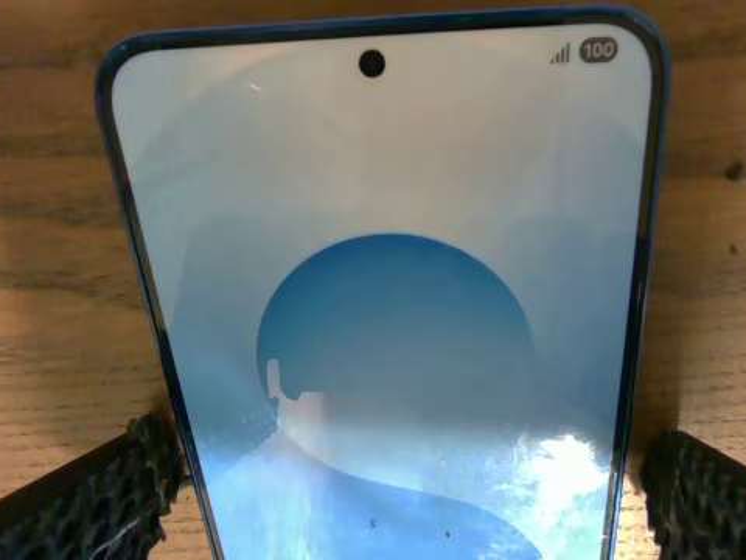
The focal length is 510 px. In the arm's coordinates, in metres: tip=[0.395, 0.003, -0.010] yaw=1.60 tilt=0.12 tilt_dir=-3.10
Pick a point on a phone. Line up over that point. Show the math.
Phone: pixel (384, 171)
Spot straight below the gripper: (409, 459)
Gap right in the picture ≈ -0.004 m
Gap up in the picture ≈ 0.053 m
Picture right, in the arm's axes = (cos(yaw), sin(yaw)) = (cos(1.60), sin(1.60)) = (-0.029, 1.000)
Picture up, in the arm's axes = (-sin(yaw), cos(yaw)) = (-1.000, -0.029)
Move = gap right * picture right + gap up * picture up = -0.004 * (-0.029, 1.000) + 0.053 * (-1.000, -0.029) = (-0.053, -0.006) m
New position = tip + move = (0.395, 0.003) + (-0.053, -0.006) = (0.342, -0.003) m
Length of the move = sqrt((-0.053)^2 + (-0.006)^2) = 0.053 m
Lined up before moving (within 0.02 m)? 0.053 >= 0.02, so no
